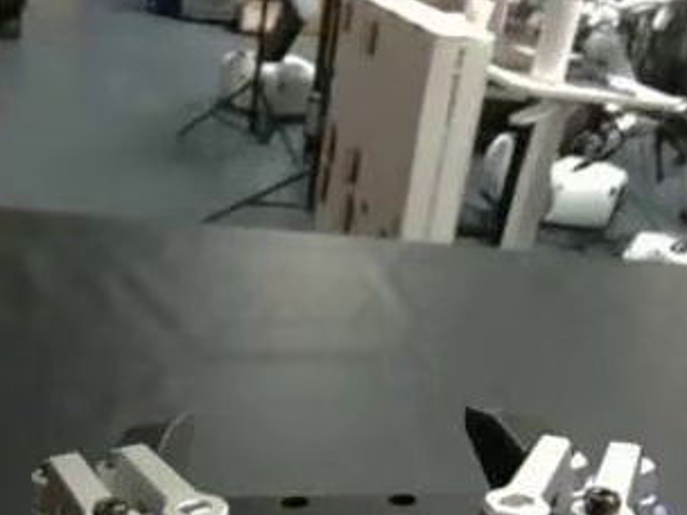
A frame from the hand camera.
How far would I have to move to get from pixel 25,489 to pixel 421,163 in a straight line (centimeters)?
I'd say 113.4 centimeters.
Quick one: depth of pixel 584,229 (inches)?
Depth: 122.6 inches.
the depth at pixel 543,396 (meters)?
Pixel 543,396 sits about 0.492 meters away.
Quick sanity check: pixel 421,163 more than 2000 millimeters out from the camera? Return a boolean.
false
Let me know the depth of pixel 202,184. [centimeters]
Approximately 296.8 centimeters.
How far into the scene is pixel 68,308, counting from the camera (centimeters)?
Approximately 48.5 centimeters.
